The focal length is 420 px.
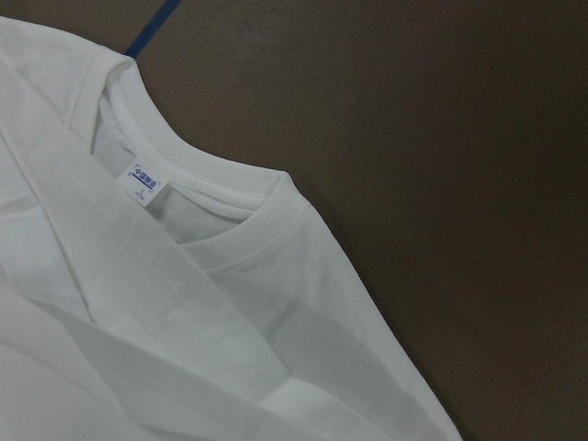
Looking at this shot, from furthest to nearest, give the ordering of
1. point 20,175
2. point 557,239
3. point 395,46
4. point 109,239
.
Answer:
point 20,175
point 109,239
point 395,46
point 557,239

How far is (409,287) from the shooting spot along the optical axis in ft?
0.817

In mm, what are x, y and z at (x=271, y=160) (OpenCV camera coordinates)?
(-15, -38, 275)

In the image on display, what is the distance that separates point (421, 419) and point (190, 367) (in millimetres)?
139

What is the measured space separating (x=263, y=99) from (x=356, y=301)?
143 millimetres

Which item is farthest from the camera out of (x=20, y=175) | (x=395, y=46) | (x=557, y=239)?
(x=20, y=175)

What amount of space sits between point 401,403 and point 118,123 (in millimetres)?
260

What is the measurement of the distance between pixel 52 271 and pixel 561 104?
0.344m

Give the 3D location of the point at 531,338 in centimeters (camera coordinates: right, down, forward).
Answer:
(13.0, 6.6, 23.3)

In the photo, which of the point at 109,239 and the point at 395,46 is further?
the point at 109,239

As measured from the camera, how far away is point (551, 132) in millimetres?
241

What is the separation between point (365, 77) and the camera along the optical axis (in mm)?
267

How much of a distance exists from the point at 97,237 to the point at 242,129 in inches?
4.94

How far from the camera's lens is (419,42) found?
0.861ft

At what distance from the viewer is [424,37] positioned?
0.859 ft

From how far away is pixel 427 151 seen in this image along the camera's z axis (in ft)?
0.835

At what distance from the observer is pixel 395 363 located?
0.805 feet

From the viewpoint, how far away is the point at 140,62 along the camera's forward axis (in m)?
0.305

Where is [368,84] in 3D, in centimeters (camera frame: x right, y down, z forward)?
(4.6, -8.5, 26.6)

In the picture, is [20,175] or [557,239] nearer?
[557,239]

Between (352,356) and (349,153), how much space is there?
0.401ft

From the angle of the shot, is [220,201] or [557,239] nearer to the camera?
[557,239]

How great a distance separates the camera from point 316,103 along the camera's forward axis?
0.273 m
